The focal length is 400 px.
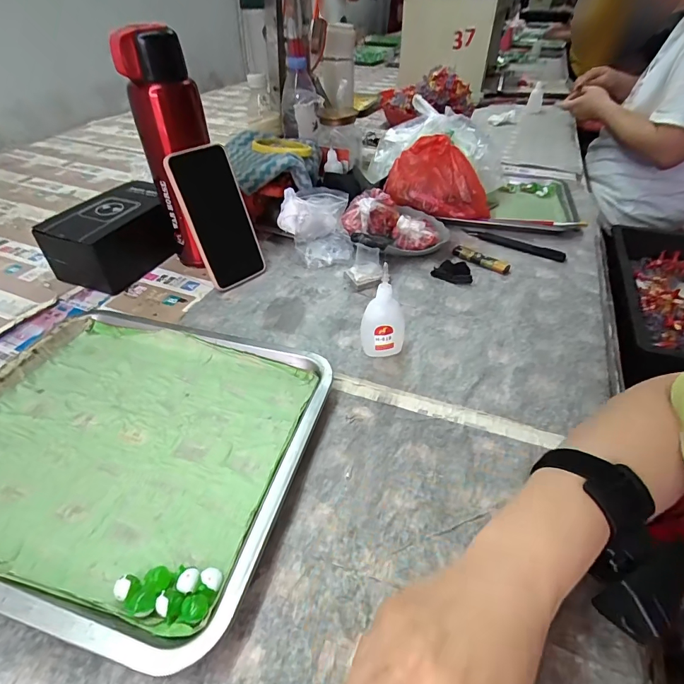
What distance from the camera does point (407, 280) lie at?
0.53 metres

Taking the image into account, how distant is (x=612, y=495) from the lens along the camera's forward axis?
0.25m

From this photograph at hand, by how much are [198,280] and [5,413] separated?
253 millimetres

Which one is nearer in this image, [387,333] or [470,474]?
[470,474]

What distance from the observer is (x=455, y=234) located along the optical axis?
23.80 inches

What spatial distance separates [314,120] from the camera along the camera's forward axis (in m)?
0.71

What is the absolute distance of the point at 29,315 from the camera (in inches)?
18.48

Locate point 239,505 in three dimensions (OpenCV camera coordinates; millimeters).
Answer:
(-78, 125, 305)

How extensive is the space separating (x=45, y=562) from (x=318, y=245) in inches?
17.36

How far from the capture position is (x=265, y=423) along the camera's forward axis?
14.17 inches

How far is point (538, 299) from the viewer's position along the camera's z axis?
1.610 feet

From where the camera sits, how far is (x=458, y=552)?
0.28m

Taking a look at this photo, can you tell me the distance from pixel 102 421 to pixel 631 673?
42.3cm

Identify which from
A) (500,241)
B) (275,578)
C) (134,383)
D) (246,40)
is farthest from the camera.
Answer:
(246,40)

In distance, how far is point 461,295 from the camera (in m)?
0.50

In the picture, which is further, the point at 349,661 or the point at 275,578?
the point at 275,578

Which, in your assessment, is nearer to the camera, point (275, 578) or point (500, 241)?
point (275, 578)

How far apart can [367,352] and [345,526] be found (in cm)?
18.2

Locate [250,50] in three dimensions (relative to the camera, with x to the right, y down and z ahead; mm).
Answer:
(-514, -1636, 2245)

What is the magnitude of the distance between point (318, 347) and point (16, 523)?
28.7cm

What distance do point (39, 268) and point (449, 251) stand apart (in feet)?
1.89

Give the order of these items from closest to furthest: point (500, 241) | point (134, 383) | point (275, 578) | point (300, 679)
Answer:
point (300, 679)
point (275, 578)
point (134, 383)
point (500, 241)

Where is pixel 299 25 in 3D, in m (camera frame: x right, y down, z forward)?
(-0.070, -0.530, 0.669)
